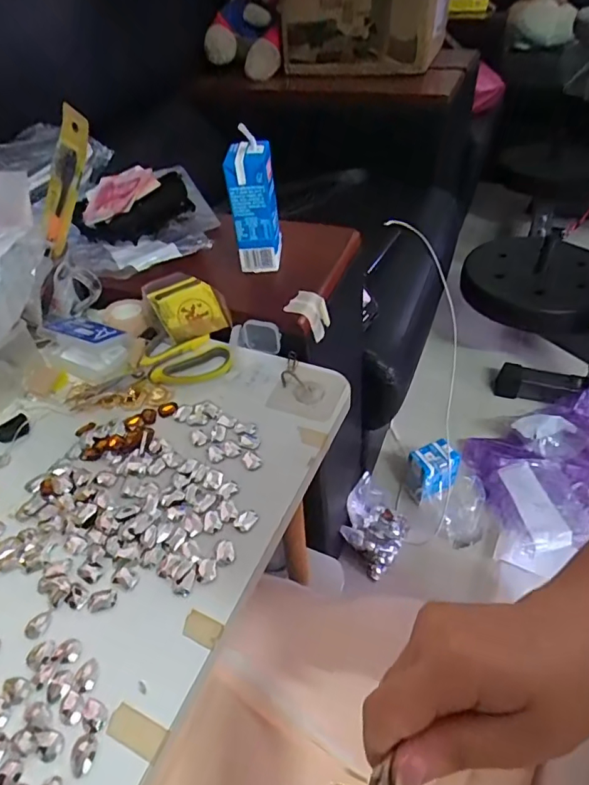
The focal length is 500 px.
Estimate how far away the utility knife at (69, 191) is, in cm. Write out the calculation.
Opposite edges: (79, 112), (51, 258)
Physical span across the view ~ 13.2 cm
Span in the image = sqrt((79 - 51)**2 + (258 - 112)**2) = 149 px
Depth = focal length * physical span / span in the image = 500 * 13.2 / 149 = 44.3 cm
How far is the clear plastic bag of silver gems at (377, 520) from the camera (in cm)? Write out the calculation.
Opposite edges: (365, 472), (377, 580)
Physical span across the view ~ 18.8 cm
Span in the image = sqrt((377 - 365)**2 + (580 - 472)**2) = 109 px
Depth = focal length * physical span / span in the image = 500 * 18.8 / 109 = 86.2 cm
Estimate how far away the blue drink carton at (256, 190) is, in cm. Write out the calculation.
Opposite edges: (242, 123), (260, 273)
Physical span across the view ~ 14.6 cm
Span in the image = sqrt((260 - 242)**2 + (273 - 123)**2) = 151 px
Depth = focal length * physical span / span in the image = 500 * 14.6 / 151 = 48.3 cm
